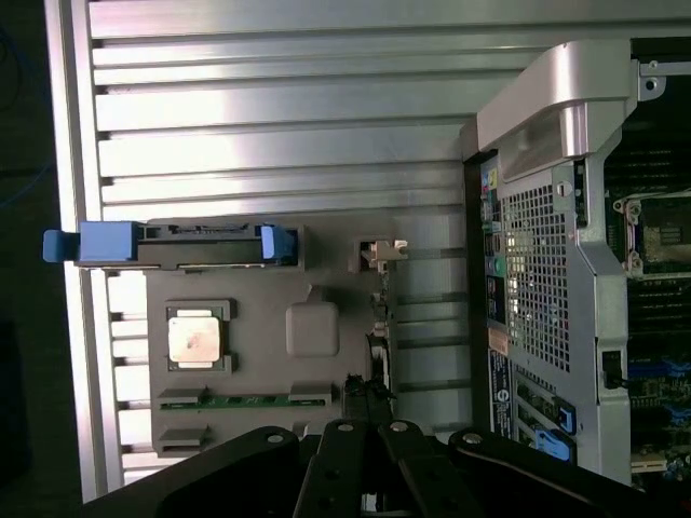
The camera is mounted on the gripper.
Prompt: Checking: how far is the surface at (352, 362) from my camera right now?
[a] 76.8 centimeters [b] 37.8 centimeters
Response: b

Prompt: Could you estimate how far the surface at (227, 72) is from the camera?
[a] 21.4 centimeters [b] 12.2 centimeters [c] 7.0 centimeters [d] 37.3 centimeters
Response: d

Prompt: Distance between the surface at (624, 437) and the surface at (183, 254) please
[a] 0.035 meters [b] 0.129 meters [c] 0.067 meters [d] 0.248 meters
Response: d

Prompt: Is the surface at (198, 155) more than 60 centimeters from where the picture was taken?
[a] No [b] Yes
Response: a

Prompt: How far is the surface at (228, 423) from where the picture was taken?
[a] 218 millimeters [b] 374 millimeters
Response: b

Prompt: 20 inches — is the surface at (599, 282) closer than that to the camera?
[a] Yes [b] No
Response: a

